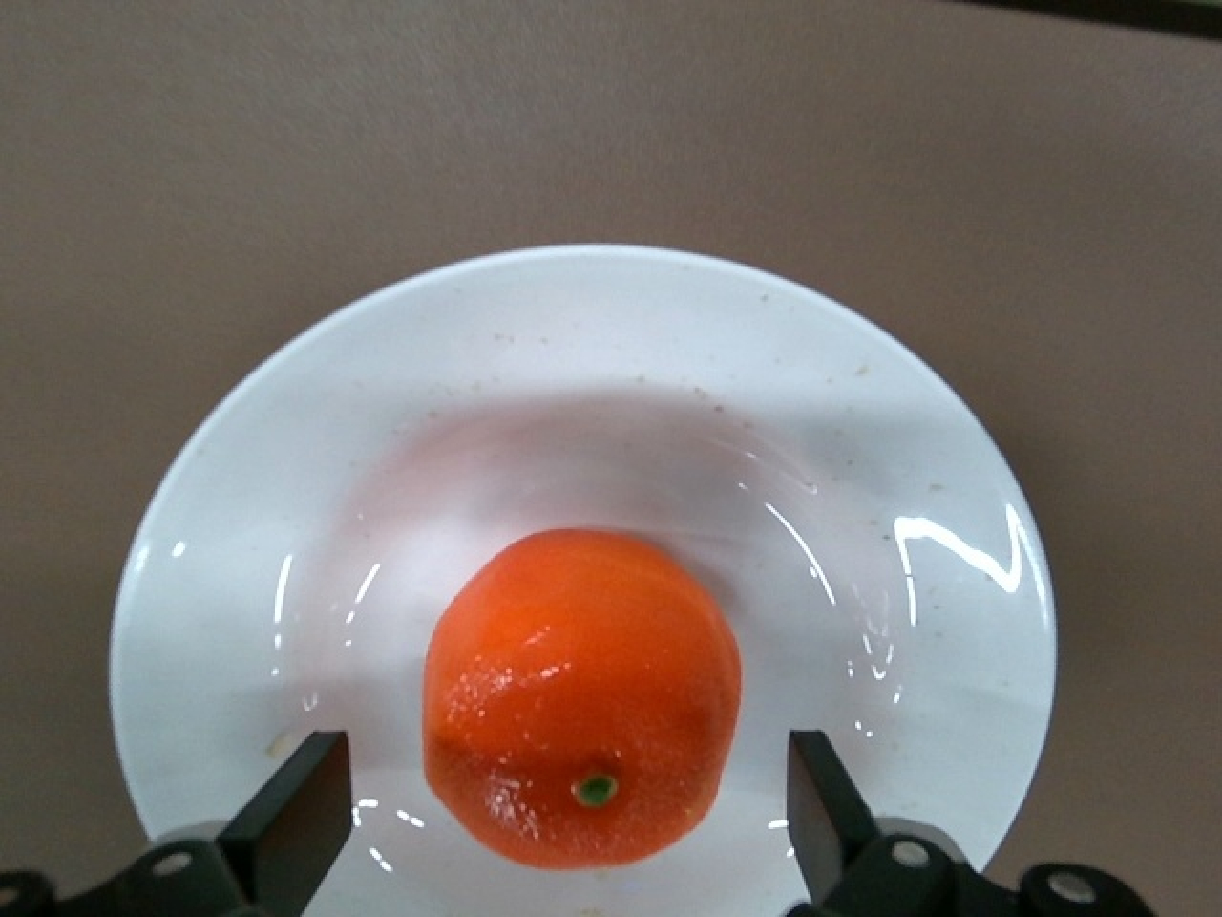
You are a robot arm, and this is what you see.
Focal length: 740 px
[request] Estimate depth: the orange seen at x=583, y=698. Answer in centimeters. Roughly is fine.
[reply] about 15 centimeters
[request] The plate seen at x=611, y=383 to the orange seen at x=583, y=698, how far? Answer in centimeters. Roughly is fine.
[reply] about 7 centimeters
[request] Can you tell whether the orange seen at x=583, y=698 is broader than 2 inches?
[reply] yes
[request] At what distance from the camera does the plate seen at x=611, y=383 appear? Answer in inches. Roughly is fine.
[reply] about 7 inches
